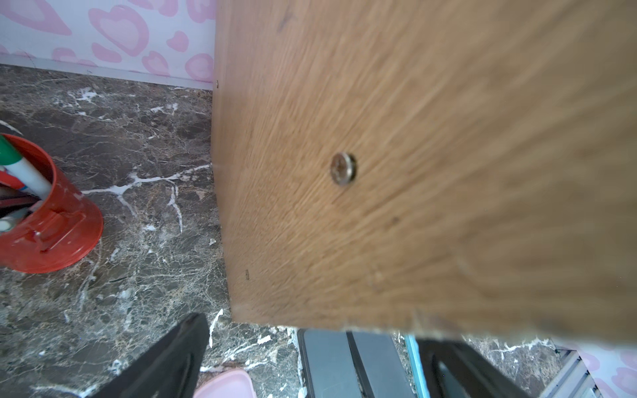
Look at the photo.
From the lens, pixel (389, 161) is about 4.5 centimeters away.
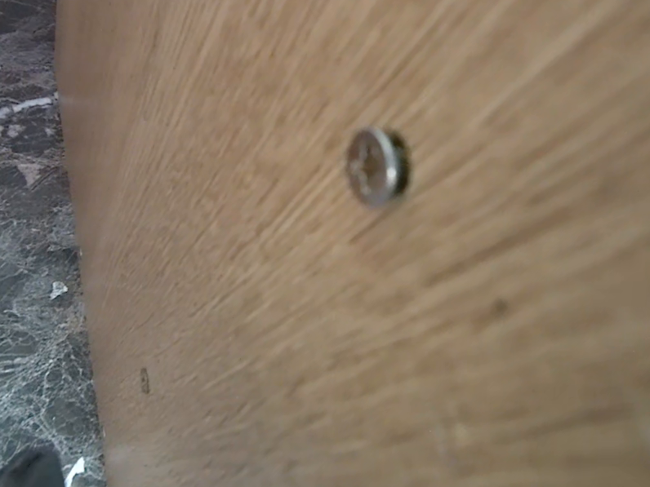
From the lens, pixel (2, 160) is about 33.9 centimeters away.
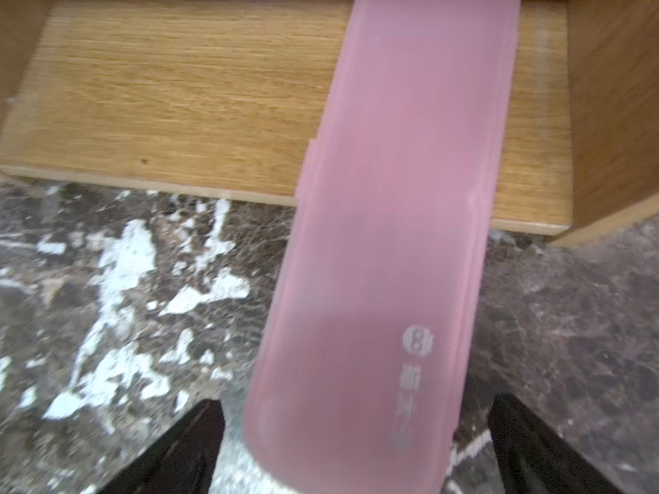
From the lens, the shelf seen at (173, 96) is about 16.6 centimeters away.
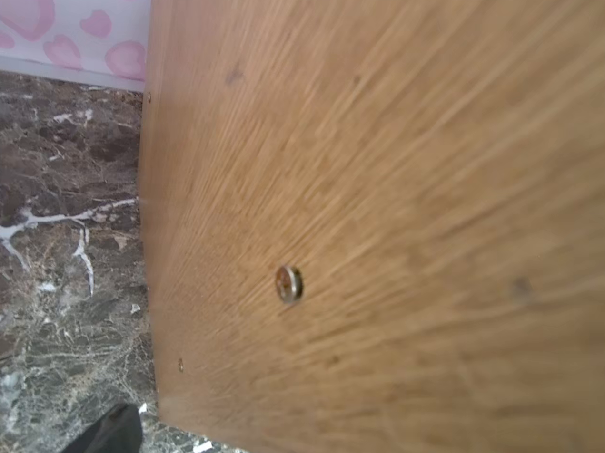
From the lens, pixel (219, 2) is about 10.7 centimeters away.
